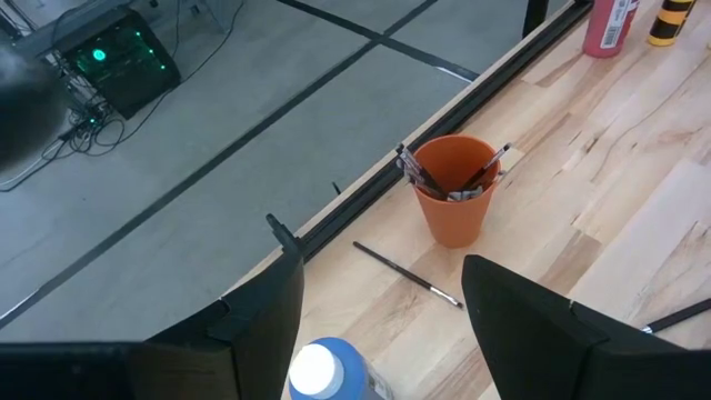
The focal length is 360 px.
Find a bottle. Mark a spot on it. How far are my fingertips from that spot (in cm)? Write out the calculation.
Where the fingertips would meet: pixel (391, 266), depth ≈ 11.0 cm
Bottle: pixel (608, 45), depth ≈ 49.3 cm
Ahead = object depth − fingertip depth = 49.3 − 11.0 = 38.3 cm
Right of the fingertips ≈ 33.7 cm
Down from the fingertips ≈ -23.9 cm
Straight-line distance = √(ahead² + right² + down²) = √(38.3² + 33.7² + (-23.9)²) = 56.3 cm
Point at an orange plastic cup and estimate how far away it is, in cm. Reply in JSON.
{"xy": [452, 156], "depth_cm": 36.2}
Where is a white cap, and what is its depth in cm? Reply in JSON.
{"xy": [317, 366], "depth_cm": 20.2}
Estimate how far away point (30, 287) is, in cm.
172.5
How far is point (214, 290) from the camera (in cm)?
147.1
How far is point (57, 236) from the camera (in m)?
1.896
